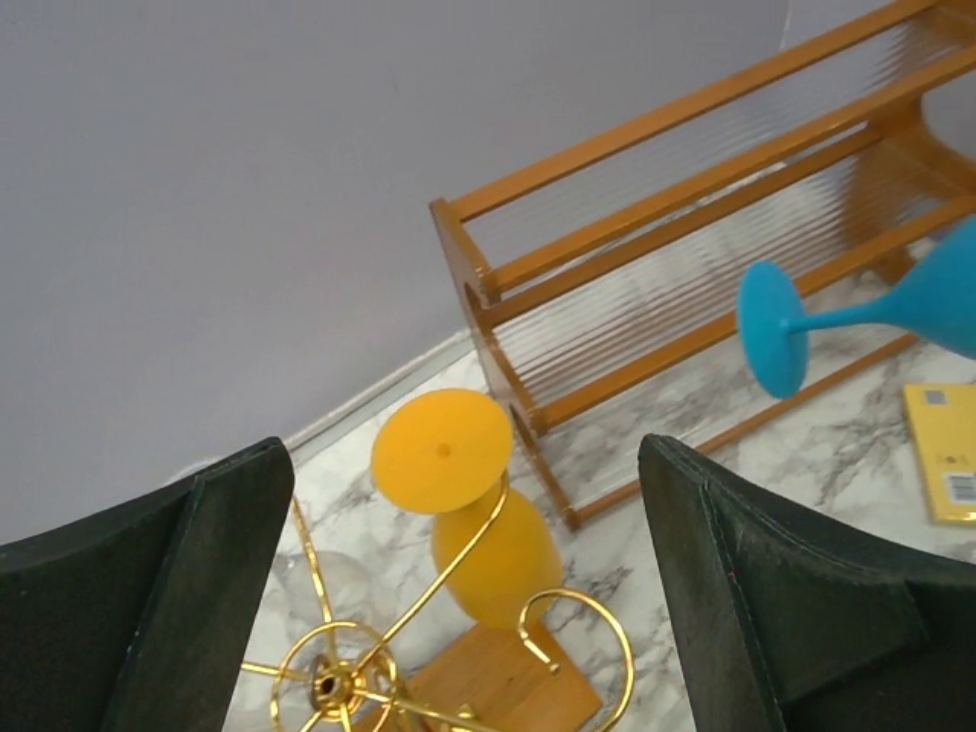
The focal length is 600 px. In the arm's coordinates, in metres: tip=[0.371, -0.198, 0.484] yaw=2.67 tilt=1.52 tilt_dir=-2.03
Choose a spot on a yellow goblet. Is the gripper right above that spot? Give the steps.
Yellow goblet: at (443, 450)
Going straight down, the gripper lands at: (572, 706)
Gap right in the image ≈ -0.042 m
Gap up in the image ≈ 0.080 m
Image right, in the arm's axes = (cos(yaw), sin(yaw)) = (cos(2.67), sin(2.67)) = (-0.891, 0.454)
Image up, in the arm's axes = (-sin(yaw), cos(yaw)) = (-0.454, -0.891)
Move = gap right × image right + gap up × image up = -0.042 × (-0.891, 0.454) + 0.080 × (-0.454, -0.891) = (0.001, -0.090) m
New position = tip + move = (0.371, -0.198) + (0.001, -0.090) = (0.372, -0.288) m
Length of the move = √(0.001² + (-0.090)²) = 0.090 m
Lined up (within 0.02 m)? 0.090 ≥ 0.02, so no
